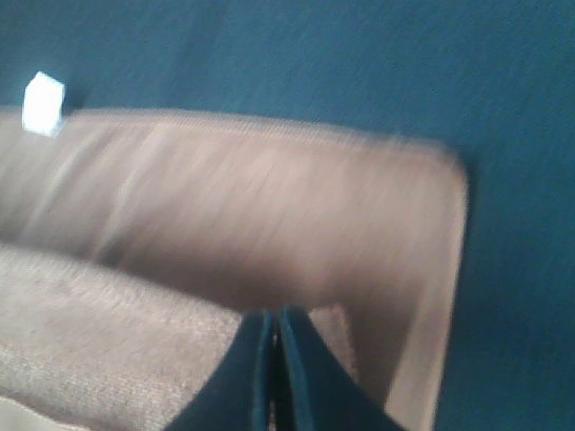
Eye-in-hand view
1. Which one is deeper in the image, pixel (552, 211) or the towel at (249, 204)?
The towel at (249, 204) is the more distant one.
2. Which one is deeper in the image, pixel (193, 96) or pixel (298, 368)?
Pixel (193, 96) is the more distant one.
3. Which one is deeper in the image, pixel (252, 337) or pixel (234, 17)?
Pixel (234, 17) is the more distant one.
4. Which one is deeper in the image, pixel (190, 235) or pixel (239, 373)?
Pixel (190, 235) is the more distant one.
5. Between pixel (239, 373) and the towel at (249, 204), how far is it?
Close to 18.9 cm.
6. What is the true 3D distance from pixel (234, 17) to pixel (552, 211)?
I get 20.0 cm.
